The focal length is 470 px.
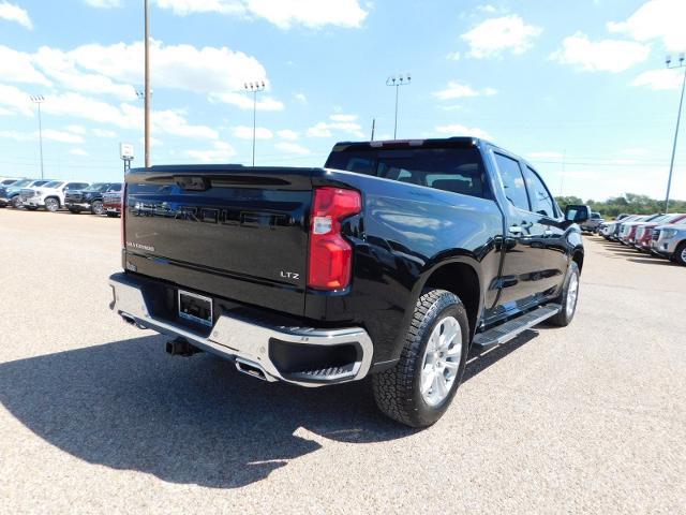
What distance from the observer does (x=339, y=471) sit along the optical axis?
8.00 ft

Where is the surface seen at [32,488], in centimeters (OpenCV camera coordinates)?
(-141, 105, 216)

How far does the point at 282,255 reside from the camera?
2346 mm

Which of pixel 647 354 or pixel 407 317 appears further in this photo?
pixel 647 354

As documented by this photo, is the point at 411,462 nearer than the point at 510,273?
Yes

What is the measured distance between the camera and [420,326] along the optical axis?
273 centimetres

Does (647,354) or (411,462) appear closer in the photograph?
(411,462)

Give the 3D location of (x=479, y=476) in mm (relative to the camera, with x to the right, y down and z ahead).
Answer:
(702, 1126, 2434)

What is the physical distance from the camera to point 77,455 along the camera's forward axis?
2443 millimetres

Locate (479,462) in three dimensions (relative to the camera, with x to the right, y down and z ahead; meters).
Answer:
(0.74, 1.11, 2.57)

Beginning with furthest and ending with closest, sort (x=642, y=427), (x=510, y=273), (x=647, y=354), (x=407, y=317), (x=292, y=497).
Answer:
1. (x=647, y=354)
2. (x=510, y=273)
3. (x=642, y=427)
4. (x=407, y=317)
5. (x=292, y=497)

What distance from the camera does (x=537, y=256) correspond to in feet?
14.5

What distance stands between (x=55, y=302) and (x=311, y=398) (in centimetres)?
386

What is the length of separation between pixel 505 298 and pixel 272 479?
2.45 m

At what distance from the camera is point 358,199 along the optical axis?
2.31 meters

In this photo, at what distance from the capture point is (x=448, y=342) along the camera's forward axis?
3100mm

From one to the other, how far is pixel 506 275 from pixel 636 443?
1.43m

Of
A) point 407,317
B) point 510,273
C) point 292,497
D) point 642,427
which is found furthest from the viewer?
point 510,273

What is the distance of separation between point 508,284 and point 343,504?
2.38 m

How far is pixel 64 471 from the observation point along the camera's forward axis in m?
2.30

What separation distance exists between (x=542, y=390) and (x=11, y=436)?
11.6ft

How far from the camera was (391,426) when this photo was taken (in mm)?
2971

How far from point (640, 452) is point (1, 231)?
51.2 feet
